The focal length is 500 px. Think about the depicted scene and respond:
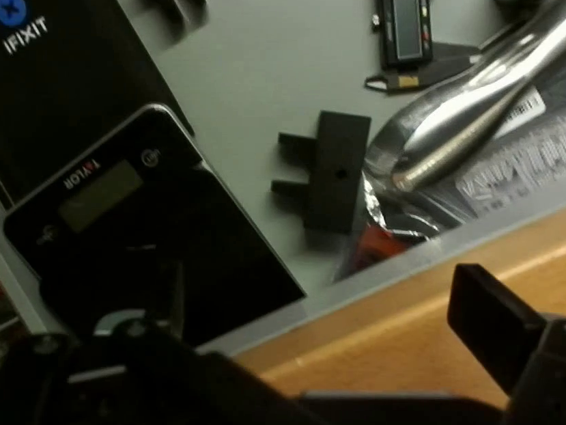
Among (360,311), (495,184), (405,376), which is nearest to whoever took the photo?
(405,376)

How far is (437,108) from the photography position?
1.049ft

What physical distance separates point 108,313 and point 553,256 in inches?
10.84

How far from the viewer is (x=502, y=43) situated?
0.34 metres

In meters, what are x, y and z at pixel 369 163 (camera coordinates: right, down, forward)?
(0.055, -0.032, 0.336)

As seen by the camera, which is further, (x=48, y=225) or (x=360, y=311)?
(x=48, y=225)

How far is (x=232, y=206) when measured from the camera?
341 mm

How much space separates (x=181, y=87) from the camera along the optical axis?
359mm

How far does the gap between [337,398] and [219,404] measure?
0.03 meters

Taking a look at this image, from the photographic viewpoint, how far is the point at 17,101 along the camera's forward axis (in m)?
0.33

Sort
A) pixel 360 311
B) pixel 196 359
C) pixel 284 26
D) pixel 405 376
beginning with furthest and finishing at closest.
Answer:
pixel 284 26 → pixel 360 311 → pixel 405 376 → pixel 196 359

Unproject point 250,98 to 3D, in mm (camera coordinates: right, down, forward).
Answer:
(-24, -82, 360)

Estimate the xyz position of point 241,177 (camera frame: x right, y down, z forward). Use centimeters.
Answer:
(-3.1, -2.6, 37.0)

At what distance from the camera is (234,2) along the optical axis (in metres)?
0.35

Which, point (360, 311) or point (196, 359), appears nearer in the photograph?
point (196, 359)

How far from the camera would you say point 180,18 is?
0.35 metres

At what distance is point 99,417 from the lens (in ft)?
0.36

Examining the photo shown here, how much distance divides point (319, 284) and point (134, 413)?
27.3cm

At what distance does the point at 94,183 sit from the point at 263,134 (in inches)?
4.93

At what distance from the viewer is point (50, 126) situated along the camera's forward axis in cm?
33.5

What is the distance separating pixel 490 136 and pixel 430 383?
0.525ft

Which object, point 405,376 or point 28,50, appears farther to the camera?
point 28,50

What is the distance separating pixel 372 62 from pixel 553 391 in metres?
0.29
